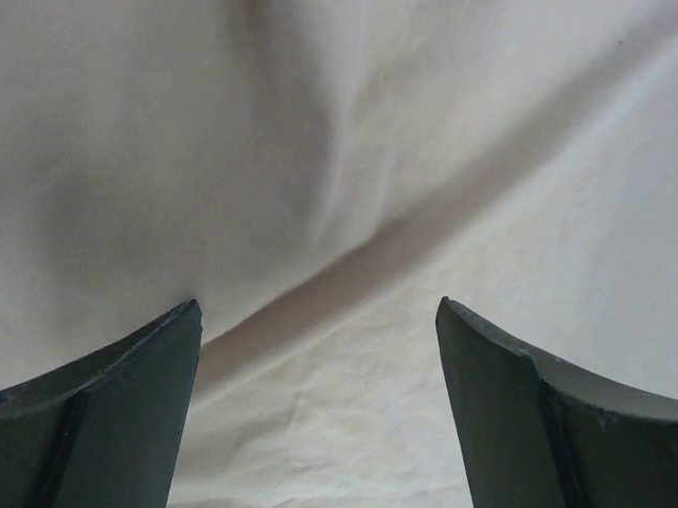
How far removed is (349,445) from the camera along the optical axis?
21.7 centimetres

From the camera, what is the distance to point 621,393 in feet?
0.254

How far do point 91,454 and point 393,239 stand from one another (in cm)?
14.0

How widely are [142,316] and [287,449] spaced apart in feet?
0.298

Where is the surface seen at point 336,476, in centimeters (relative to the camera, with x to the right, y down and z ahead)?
(-0.1, 10.7, 21.9)

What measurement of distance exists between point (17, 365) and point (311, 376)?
0.349ft

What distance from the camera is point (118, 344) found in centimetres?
10.3

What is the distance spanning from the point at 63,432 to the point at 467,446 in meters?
0.095

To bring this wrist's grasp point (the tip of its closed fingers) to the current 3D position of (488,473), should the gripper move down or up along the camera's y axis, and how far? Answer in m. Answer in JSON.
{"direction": "down", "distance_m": 0.030}

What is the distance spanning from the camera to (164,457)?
0.111 meters

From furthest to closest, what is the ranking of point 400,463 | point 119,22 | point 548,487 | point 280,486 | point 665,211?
point 665,211, point 400,463, point 280,486, point 119,22, point 548,487

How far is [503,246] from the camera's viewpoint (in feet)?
0.742

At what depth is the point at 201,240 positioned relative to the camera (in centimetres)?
15.6

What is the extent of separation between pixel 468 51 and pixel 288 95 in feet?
0.260

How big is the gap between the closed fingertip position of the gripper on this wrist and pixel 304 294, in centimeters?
3.3

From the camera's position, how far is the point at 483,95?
19.4 cm

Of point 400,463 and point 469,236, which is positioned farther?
point 400,463

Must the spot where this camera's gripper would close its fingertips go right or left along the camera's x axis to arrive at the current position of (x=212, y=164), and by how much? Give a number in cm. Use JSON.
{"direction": "left", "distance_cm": 3.5}

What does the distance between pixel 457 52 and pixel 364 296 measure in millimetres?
105

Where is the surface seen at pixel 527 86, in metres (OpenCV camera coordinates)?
(0.083, -0.074, 0.204)

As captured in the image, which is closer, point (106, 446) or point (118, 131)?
point (106, 446)

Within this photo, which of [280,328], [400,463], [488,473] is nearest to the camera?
[488,473]

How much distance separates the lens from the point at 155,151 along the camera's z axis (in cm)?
14.1

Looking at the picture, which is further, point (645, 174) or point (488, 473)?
point (645, 174)

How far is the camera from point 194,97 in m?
0.142

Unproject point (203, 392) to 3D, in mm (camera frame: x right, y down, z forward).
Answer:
(-52, 53, 173)

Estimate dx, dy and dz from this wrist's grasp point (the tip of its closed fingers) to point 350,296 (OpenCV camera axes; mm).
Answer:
(11, -1, 43)
